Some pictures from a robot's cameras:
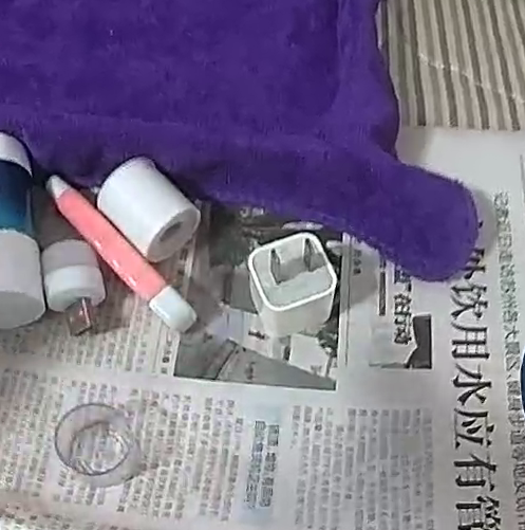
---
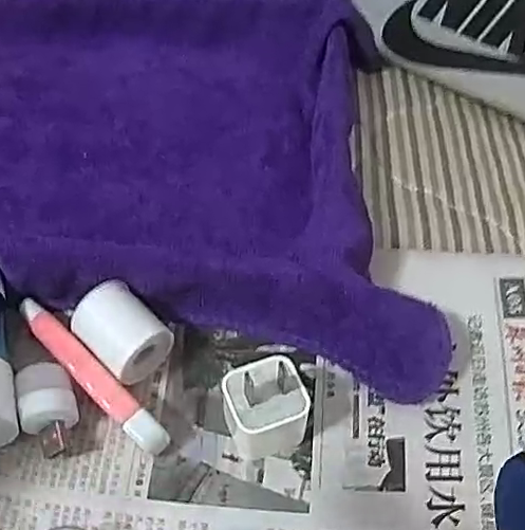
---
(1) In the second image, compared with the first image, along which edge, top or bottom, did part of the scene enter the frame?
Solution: top
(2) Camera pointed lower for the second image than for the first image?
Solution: no
